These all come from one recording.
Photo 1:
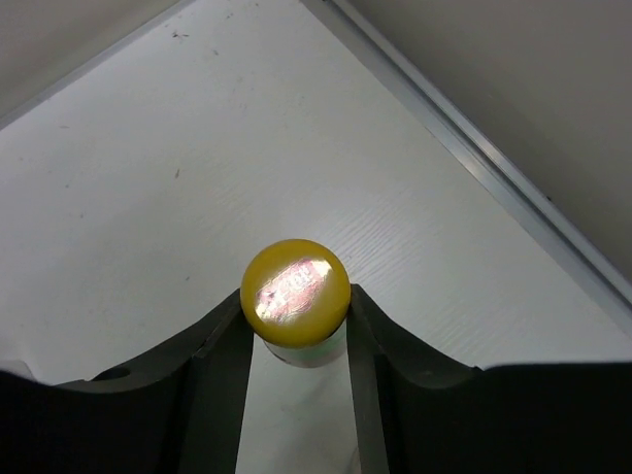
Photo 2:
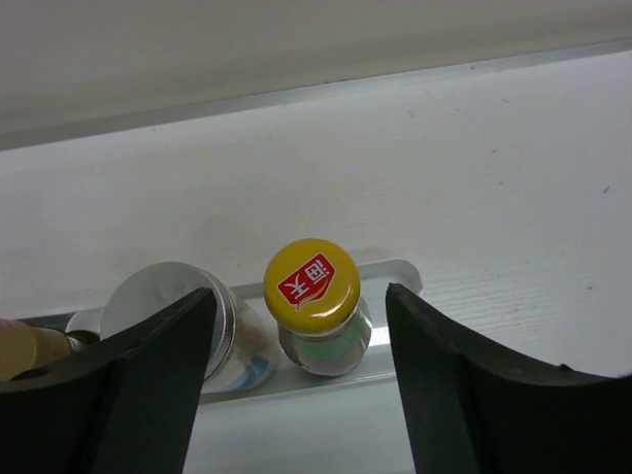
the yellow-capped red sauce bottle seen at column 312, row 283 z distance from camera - 136 millimeters
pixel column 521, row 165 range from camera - 358 millimeters
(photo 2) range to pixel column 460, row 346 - 87 millimeters
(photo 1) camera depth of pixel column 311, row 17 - 378 millimeters
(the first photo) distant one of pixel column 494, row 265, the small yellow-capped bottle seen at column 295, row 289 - Pixel column 494, row 265
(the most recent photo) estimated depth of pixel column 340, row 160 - 373 millimeters
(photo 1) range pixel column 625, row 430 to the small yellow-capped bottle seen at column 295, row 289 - 95 millimeters
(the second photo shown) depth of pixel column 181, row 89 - 410 millimeters
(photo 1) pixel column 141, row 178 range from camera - 340 millimeters
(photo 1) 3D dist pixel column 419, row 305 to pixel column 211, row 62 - 279 millimeters
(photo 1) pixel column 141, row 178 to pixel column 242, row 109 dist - 104 millimeters
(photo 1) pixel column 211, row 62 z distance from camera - 369 millimeters
